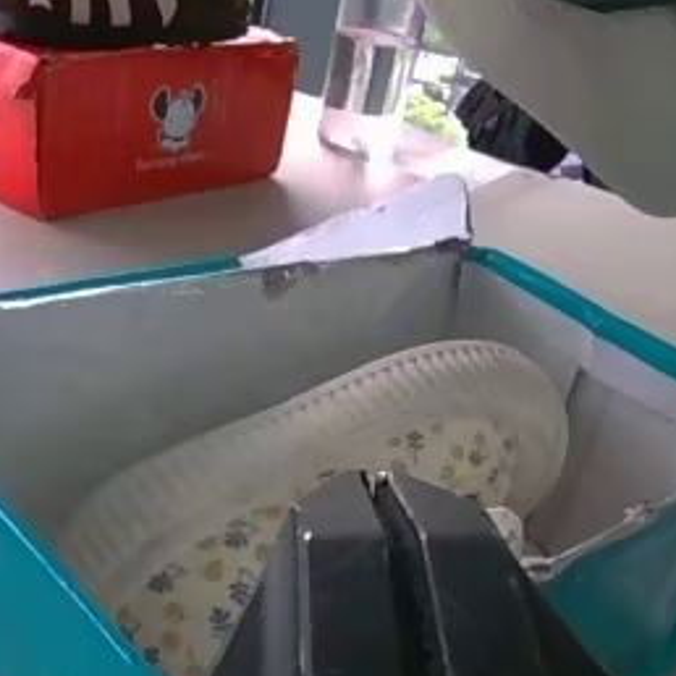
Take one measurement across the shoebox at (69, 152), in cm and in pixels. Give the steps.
Real span ≈ 8.1 cm
Endpoints: (63, 215), (79, 51)
Span in pixels = sqrt((79 - 63)^2 + (215 - 51)^2) = 165 px
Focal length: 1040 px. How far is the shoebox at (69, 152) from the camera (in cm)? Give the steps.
Distance from the camera = focal length * real span / span in pixels = 1040 * 8.1 / 165 = 51.1 cm
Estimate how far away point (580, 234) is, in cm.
68.2
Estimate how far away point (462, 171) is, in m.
0.77
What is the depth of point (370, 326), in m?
0.33
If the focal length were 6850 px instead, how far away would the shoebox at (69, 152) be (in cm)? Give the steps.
Distance from the camera = focal length * real span / span in pixels = 6850 * 8.1 / 165 = 336.3 cm
